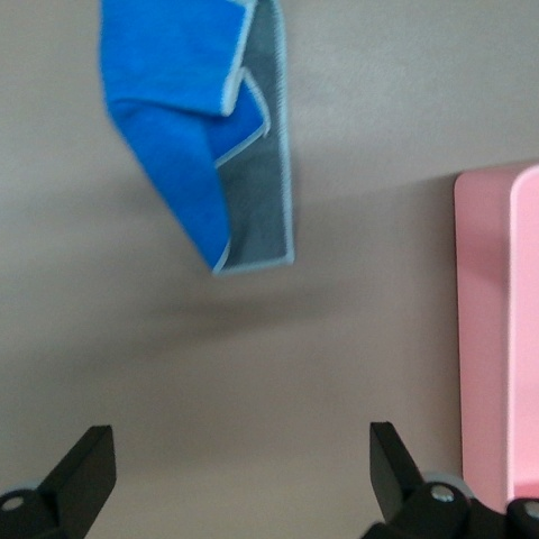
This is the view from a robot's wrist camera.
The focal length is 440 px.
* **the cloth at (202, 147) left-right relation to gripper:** Left
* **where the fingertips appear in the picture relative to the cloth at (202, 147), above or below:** Below
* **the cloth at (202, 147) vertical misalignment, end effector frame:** 0.128 m up
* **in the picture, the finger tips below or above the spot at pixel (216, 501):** Above
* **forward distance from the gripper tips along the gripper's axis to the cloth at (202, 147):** 0.152 m
